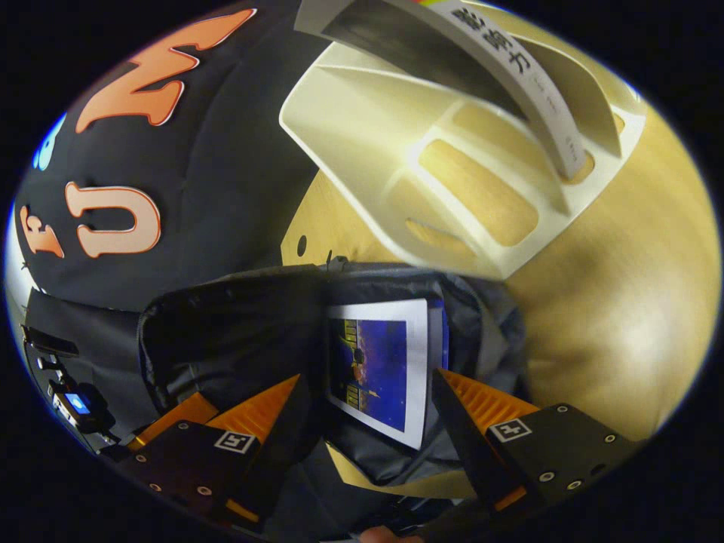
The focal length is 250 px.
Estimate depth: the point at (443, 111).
23.1cm

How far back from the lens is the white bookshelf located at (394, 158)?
27.8cm

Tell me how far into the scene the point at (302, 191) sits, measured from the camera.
57.3cm

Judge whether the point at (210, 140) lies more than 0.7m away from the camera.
no

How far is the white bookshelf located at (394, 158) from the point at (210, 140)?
37.9cm

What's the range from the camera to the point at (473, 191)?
22.7cm

